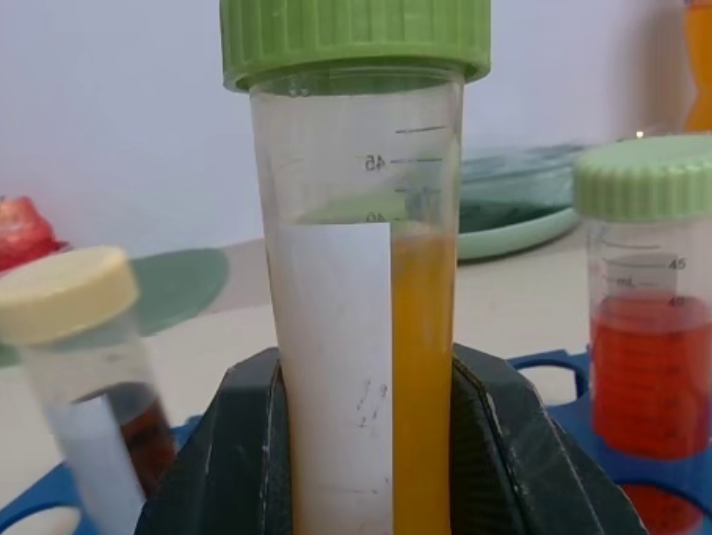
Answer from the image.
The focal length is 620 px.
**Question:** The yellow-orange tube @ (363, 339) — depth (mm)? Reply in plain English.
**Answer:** 76 mm from the camera.

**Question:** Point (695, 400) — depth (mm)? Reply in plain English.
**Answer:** 155 mm from the camera.

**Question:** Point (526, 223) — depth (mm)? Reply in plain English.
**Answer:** 419 mm from the camera.

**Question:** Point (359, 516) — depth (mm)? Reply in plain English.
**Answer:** 80 mm from the camera.

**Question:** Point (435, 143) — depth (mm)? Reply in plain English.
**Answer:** 77 mm from the camera.

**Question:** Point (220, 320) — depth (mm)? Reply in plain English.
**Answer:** 418 mm from the camera.

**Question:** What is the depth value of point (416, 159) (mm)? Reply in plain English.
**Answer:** Somewhere near 75 mm.

